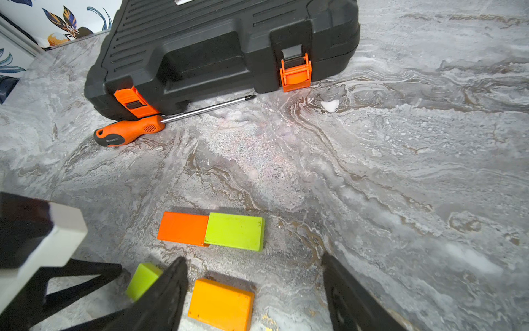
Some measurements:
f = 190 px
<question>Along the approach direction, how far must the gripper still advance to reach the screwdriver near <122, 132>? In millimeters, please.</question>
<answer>203 mm</answer>
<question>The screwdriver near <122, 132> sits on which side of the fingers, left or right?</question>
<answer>left</answer>
